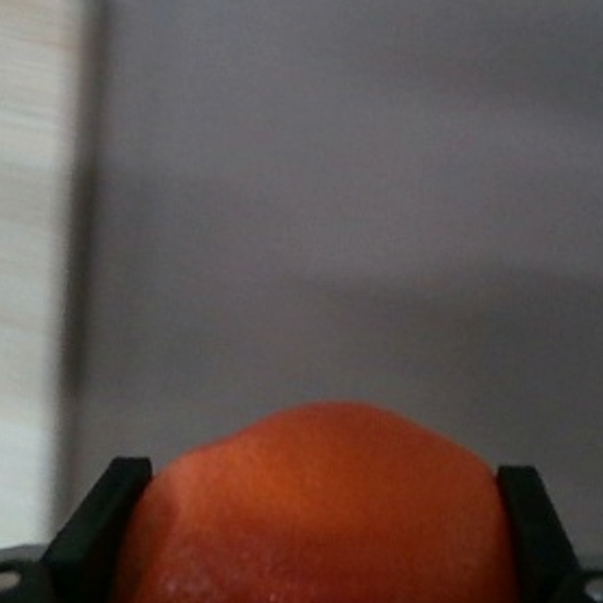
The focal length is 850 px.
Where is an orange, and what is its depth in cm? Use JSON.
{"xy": [314, 571], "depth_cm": 12.3}
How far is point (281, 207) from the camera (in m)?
0.262
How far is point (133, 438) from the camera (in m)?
0.294
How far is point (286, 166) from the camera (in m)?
0.257
